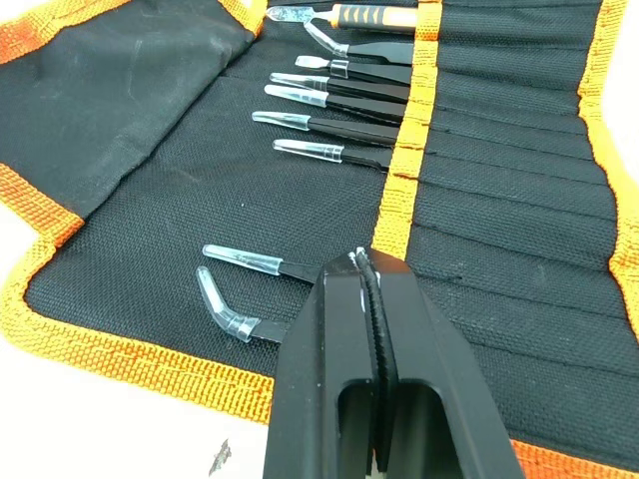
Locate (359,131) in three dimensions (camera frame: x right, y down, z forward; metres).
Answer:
(0.015, -0.039, 0.142)

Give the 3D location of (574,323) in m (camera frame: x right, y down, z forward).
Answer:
(0.065, 0.022, 0.099)

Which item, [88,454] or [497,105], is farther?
[497,105]

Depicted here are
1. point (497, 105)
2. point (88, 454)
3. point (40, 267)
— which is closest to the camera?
point (88, 454)

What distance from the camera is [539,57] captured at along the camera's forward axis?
0.156 m

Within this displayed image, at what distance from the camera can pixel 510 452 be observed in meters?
0.053

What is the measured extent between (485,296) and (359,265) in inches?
1.58

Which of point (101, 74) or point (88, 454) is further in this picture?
point (101, 74)

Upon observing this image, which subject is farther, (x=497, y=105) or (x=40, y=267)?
(x=497, y=105)

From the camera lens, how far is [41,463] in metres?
0.084

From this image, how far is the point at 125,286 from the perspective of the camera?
4.25 inches

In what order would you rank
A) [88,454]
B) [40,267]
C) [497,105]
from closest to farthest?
1. [88,454]
2. [40,267]
3. [497,105]

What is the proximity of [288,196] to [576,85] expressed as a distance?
12.5 centimetres

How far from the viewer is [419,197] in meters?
0.123

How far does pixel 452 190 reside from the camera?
12.4 centimetres

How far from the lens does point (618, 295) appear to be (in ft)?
0.339

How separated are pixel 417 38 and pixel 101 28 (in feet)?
0.452

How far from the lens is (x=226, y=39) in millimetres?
175

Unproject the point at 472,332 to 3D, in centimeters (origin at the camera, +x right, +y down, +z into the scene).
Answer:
(3.8, 2.4, 9.7)

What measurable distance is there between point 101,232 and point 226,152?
4.9 centimetres

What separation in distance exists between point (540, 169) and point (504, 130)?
0.071ft

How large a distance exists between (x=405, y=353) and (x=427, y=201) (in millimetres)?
71

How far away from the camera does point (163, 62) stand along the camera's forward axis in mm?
164
